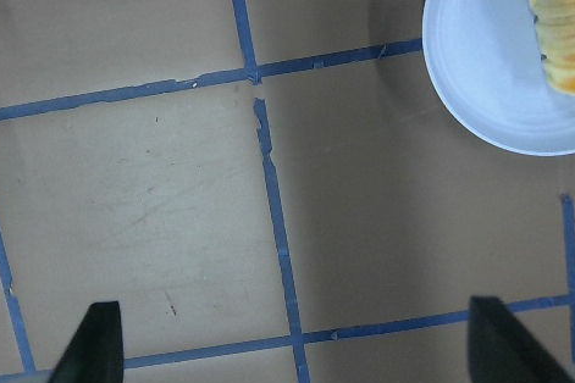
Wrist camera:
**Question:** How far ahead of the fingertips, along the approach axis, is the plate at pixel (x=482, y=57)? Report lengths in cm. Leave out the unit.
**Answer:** 29.5

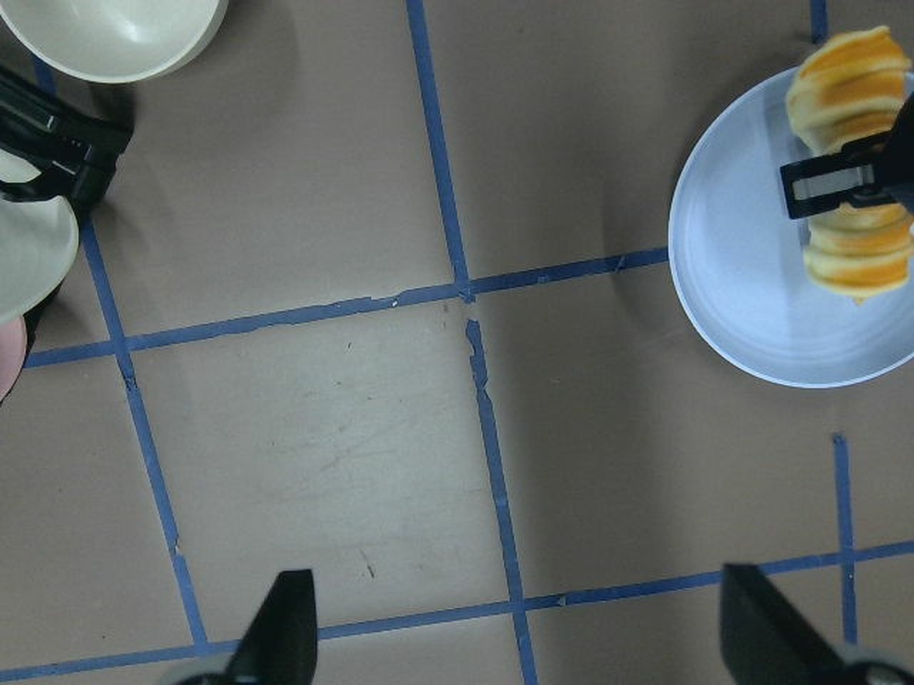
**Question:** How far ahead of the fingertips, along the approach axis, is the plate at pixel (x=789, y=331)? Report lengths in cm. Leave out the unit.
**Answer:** 28.8

